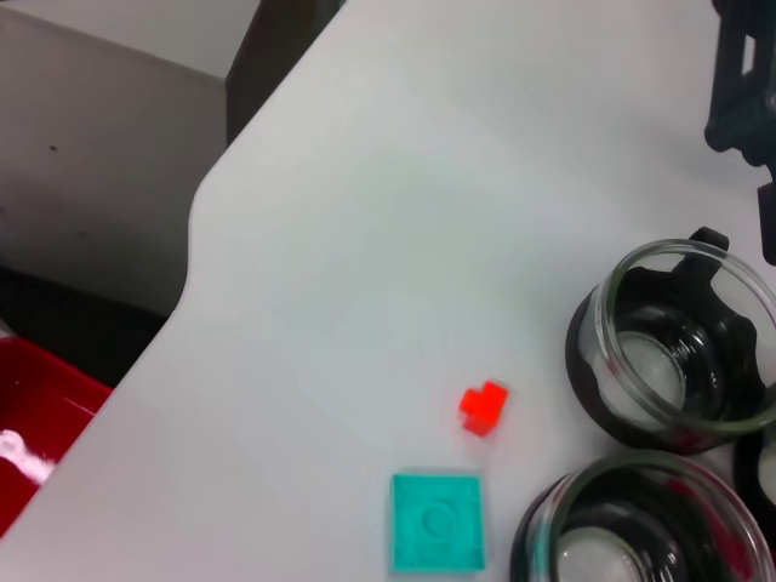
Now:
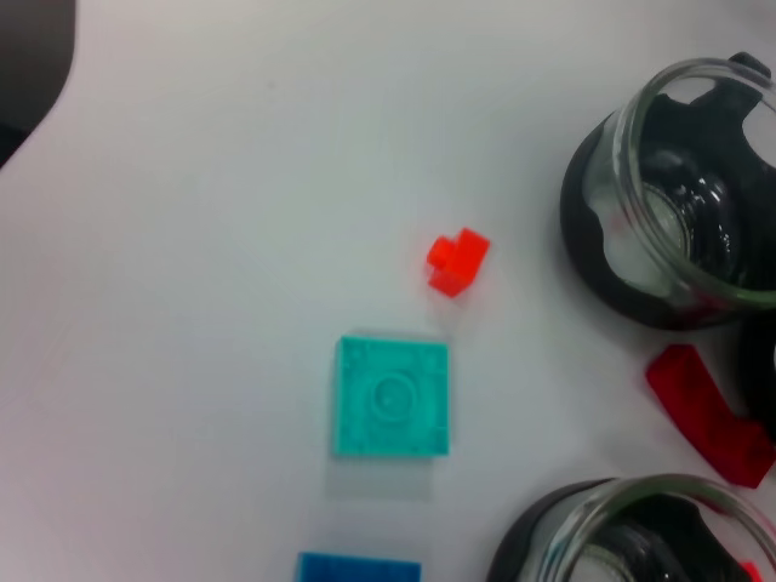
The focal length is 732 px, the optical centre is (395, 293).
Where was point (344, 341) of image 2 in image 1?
[395, 478]
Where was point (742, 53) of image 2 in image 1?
[702, 229]
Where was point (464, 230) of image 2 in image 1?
[487, 382]
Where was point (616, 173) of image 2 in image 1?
[599, 337]
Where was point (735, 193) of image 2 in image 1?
[713, 338]
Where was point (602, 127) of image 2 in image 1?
[589, 297]
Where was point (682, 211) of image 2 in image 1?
[673, 354]
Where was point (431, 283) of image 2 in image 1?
[463, 426]
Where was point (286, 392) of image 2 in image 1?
[352, 521]
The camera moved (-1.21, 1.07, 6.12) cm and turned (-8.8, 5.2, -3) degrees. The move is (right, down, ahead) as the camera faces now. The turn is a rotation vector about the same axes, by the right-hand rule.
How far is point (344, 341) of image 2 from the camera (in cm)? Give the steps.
Same point in image 1: (395, 478)
Lens distortion: small
Without the rotation = (395, 478) rotated by (8.8, -5.2, 3) degrees = (323, 361)
Shift in x = 323 - 344 = -21 px
Pixels from centre = 323 - 395 = -72 px
Depth = (focal length · move right - pixels from centre · move ahead) / shift = (732 · (-1.21) - (-72) · 6.12) / (-21) = (-885.72 - (-440.64)) / (-21) = -445.08 / (-21) = 21.2 cm
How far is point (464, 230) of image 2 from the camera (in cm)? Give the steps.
Same point in image 1: (487, 382)
Lens distortion: small
Without the rotation = (487, 382) rotated by (8.8, -5.2, 3) degrees = (418, 272)
Shift in x = 418 - 464 = -46 px
Pixels from centre = 418 - 395 = 23 px
Depth = (focal length · move right - pixels from centre · move ahead) / shift = (732 · (-1.21) - 23 · 6.12) / (-46) = (-885.72 - 140.76) / (-46) = -1026.48 / (-46) = 22.3 cm
